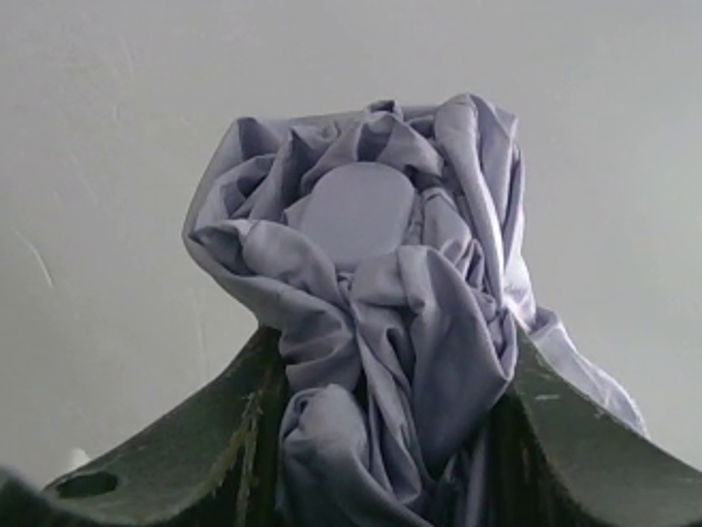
- Of point [282, 69] and point [263, 310], which has the smaller depth?
= point [263, 310]
- Of point [545, 470] and the umbrella @ [376, 242], which has the smaller depth?
= point [545, 470]
- Of point [538, 203] and point [199, 464], which has the smaller depth?
= point [199, 464]
- What's the camera depth reading for point [182, 346], in metres? Just the number.
= 0.795
- please estimate depth for point [122, 45]
I need it in metres. Just the number.
= 0.797
- dist the umbrella @ [376, 242] to point [199, 464], in metres? Just the number.
= 0.043
- Between point [545, 470] and point [182, 346], what's the distance, in metres? Just the number.
= 0.739
